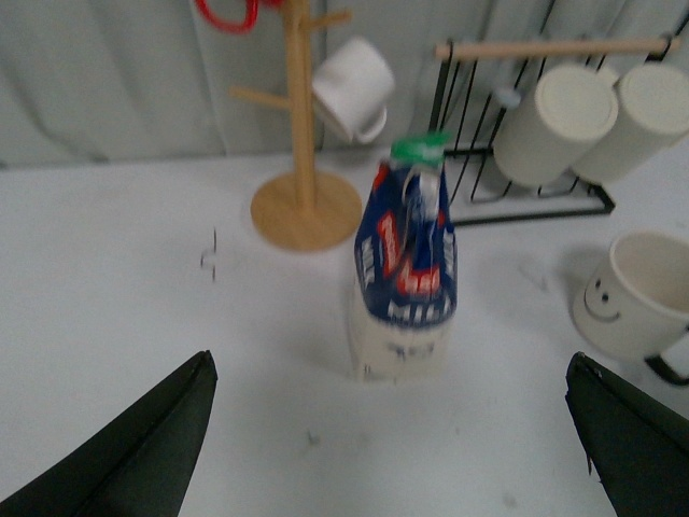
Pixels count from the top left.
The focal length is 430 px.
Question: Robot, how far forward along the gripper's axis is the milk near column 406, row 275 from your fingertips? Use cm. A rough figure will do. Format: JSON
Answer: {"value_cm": 13}

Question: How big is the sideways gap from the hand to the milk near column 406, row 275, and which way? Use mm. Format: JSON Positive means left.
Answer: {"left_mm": -25}

